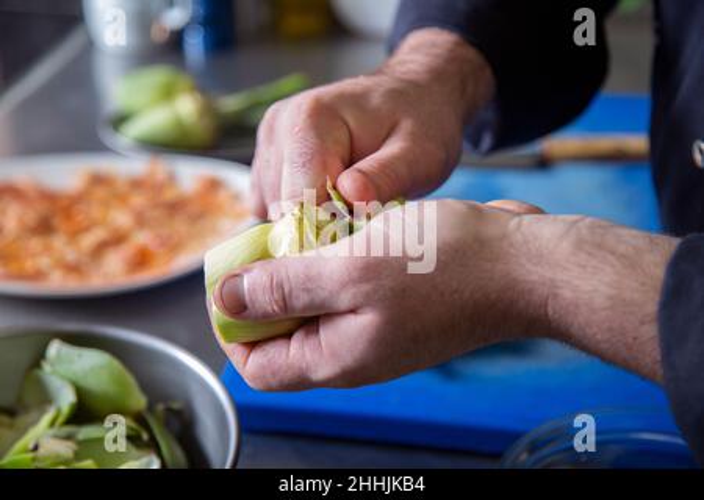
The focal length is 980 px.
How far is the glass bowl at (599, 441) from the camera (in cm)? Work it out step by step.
Opposite edges: (503, 457), (695, 458)
Actual size ≈ 16.2 cm
Size in pixels = √((695 - 503)² + (458 - 457)²) = 192 px
Distance from the camera = focal length · actual size / size in pixels = 980 · 16.2 / 192 = 82.7 cm
